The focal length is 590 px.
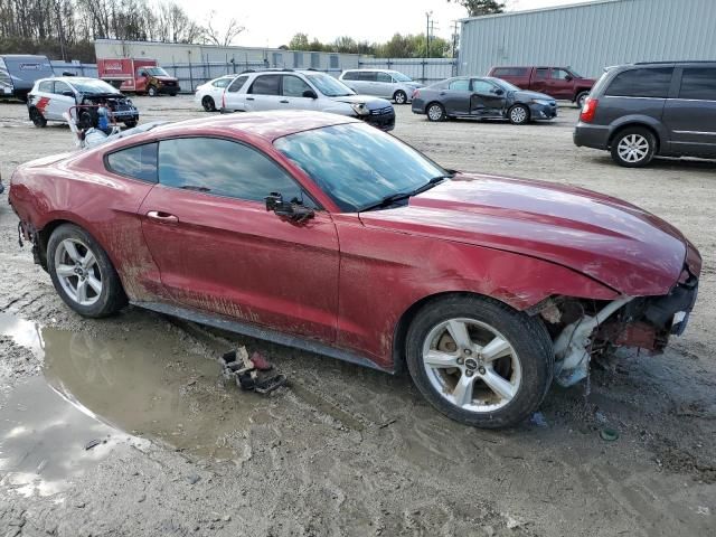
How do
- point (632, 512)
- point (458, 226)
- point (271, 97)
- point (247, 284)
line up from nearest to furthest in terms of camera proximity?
point (632, 512), point (458, 226), point (247, 284), point (271, 97)

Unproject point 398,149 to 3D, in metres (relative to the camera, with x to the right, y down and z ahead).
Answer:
(0.29, -0.86, 4.21)

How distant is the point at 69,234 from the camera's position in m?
4.25

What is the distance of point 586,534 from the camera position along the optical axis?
2400 millimetres

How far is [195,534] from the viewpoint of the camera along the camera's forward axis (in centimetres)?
243

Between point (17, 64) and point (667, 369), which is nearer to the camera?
point (667, 369)

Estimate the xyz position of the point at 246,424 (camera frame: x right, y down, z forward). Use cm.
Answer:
(-60, 84, 317)

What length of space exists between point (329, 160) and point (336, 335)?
1088mm

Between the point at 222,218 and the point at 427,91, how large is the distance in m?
17.5

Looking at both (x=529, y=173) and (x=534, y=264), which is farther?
(x=529, y=173)

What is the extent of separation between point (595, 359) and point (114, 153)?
346cm

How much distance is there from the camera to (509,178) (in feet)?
13.5

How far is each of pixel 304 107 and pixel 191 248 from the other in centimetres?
1094

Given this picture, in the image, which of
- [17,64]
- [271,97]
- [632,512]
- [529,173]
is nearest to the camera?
[632,512]

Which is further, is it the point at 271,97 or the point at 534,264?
the point at 271,97

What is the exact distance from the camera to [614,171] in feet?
33.6

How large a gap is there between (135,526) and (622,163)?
34.1 ft

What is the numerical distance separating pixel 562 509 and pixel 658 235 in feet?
5.09

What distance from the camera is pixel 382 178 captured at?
146 inches

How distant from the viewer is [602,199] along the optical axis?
368 cm

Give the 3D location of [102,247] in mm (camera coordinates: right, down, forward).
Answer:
(-1804, -146, 4129)

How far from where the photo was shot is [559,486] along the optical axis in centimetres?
268

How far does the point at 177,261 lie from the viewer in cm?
378
